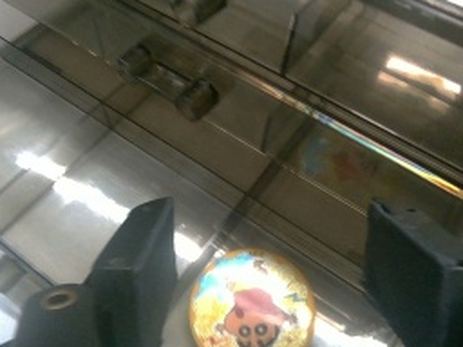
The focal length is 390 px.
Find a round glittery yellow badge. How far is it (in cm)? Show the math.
Position in the image: (252, 304)
Opposite edges: (190, 314), (313, 314)
Apparent size = 313 - 190 = 123 px
True size ~ 4.4 cm
Depth = focal length * true size / apparent size = 390 * 4.4 / 123 = 14.0 cm
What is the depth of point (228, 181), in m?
0.172
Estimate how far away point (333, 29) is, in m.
0.091
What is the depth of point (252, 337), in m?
0.136
